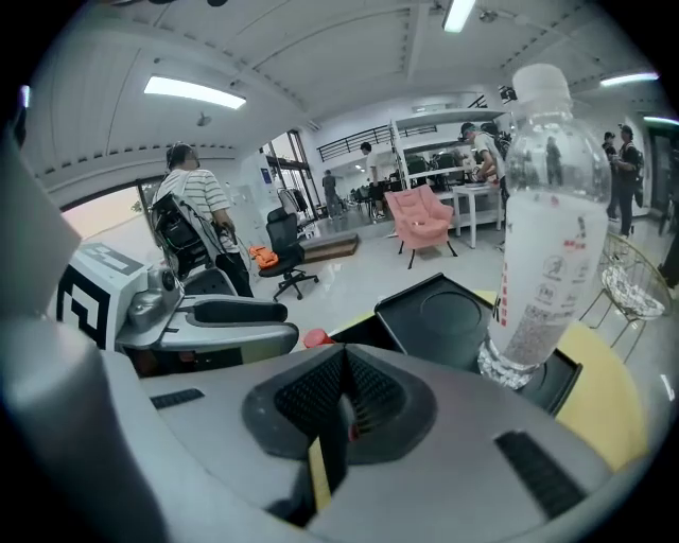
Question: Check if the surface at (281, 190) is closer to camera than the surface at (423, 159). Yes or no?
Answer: No

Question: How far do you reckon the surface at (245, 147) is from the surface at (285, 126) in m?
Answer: 1.09 metres

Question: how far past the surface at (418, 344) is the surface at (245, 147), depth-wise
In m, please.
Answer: 2.58 metres

